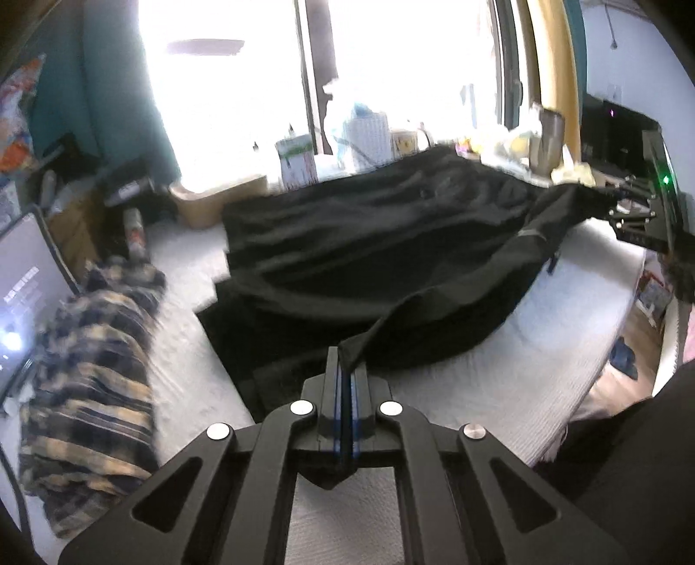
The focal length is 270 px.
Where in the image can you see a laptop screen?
(21, 304)

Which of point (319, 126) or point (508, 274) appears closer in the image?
point (508, 274)

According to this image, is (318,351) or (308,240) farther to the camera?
(308,240)

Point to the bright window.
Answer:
(390, 65)

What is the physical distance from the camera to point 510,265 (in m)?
0.151

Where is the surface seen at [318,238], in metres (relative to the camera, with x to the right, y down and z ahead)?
(-0.027, -0.050, 0.266)

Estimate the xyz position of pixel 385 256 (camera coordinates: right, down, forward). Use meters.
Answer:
(0.033, -0.025, 0.218)

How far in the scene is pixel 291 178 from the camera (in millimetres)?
418

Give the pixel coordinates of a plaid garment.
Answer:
(91, 382)

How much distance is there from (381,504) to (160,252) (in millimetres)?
400

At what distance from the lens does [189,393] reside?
0.150 m

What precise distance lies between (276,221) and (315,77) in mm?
413

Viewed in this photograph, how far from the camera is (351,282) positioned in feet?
0.684

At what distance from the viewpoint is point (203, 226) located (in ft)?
1.177

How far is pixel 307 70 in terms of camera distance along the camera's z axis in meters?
0.462

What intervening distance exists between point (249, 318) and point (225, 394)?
0.053 meters

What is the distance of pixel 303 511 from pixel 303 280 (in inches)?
6.44

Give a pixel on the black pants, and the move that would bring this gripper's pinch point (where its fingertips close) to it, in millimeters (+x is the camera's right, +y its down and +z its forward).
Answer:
(369, 243), offset (21, -73, 98)

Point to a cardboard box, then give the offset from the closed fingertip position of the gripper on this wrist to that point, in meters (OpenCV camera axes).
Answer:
(208, 200), offset (-0.196, -0.161, 0.204)

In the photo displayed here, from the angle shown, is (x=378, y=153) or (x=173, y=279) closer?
(x=173, y=279)

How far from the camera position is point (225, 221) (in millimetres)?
335

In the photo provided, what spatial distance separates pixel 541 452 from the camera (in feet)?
0.318
